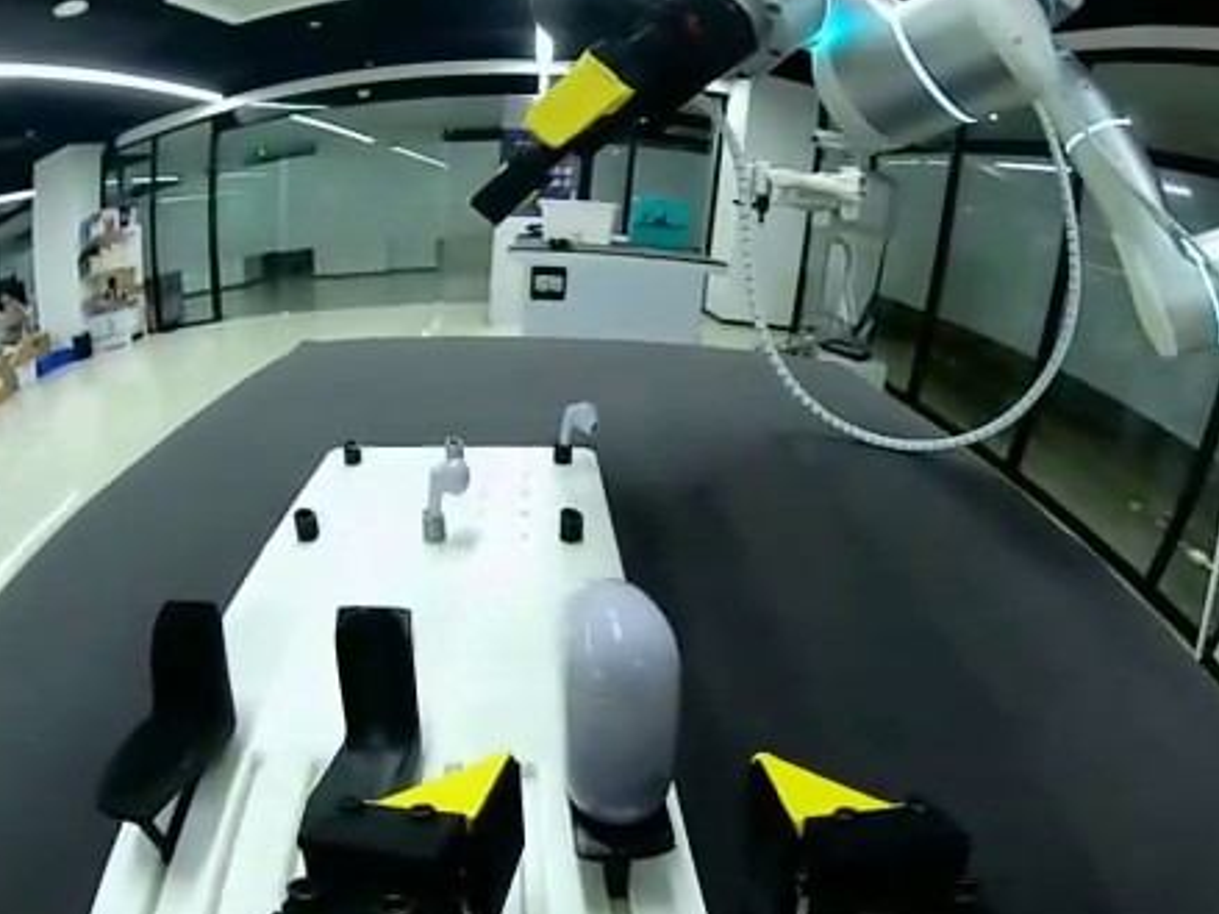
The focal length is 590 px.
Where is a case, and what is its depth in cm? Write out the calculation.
Location: (620, 695)
Edges: (567, 704), (678, 704)
Size in the image = 678 - 567 = 111 px
Physical size ≈ 2.0 cm
Depth = focal length × physical size / size in the image = 590 × 2.0 / 111 = 10.6 cm
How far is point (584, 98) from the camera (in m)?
0.18
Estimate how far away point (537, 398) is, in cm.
44.2
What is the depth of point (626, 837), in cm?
10.9
